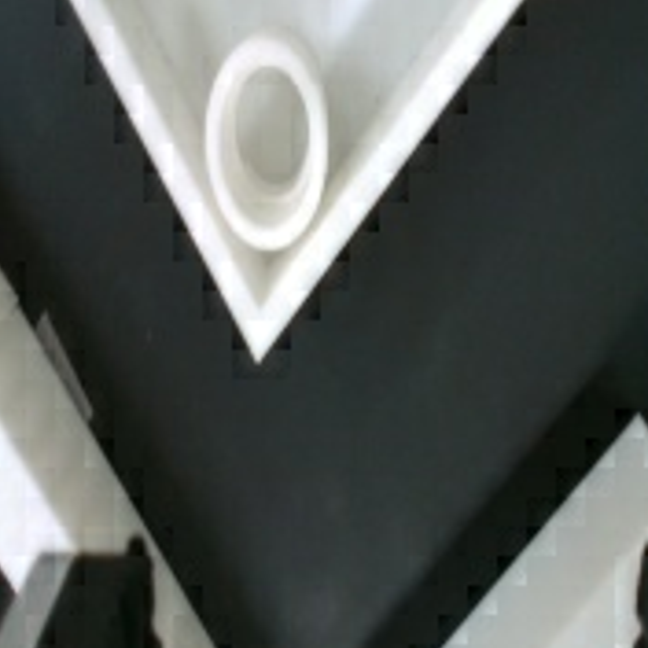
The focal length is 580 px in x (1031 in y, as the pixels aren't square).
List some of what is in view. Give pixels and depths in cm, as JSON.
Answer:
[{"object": "round socket", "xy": [266, 145], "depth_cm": 18.2}, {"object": "tray", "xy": [417, 27], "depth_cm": 17.4}]

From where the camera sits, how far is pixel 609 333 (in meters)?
0.193

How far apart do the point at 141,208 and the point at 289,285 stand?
57 millimetres

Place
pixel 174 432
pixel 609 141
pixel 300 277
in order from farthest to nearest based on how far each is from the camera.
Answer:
pixel 174 432 → pixel 609 141 → pixel 300 277

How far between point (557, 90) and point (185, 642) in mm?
153

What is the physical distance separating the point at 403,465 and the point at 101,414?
103mm

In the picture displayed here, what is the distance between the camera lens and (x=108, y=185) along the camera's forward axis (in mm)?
186

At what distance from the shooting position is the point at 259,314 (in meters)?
0.159

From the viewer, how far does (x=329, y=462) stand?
203 mm

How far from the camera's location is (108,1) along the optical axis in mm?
151

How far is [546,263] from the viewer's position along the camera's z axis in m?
0.189

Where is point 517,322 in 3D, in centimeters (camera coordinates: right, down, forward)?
(6.5, 0.0, 19.3)

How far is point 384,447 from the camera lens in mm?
202

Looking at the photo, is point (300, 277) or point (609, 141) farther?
point (609, 141)

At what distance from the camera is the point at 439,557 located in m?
0.210

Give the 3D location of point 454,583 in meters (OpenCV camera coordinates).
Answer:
(0.048, 0.053, 0.212)

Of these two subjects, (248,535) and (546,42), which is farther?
(248,535)

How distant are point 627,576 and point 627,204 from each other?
6.7cm
